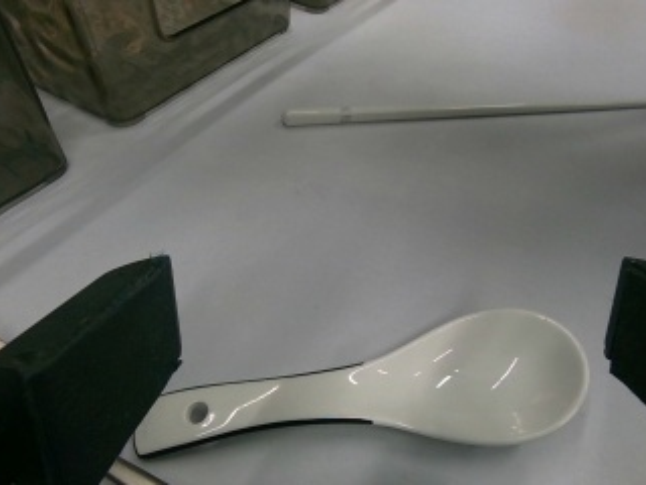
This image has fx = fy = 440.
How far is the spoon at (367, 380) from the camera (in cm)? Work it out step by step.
Actual size ≈ 11.6 cm
Opposite edges: (198, 386), (588, 374)
Apparent size = √((588 - 198)² + (386 - 374)²) = 390 px
Depth = focal length · actual size / apparent size = 440 · 11.6 / 390 = 13.1 cm
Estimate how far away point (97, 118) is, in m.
0.220
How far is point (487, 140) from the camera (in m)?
0.243
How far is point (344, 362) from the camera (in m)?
0.151
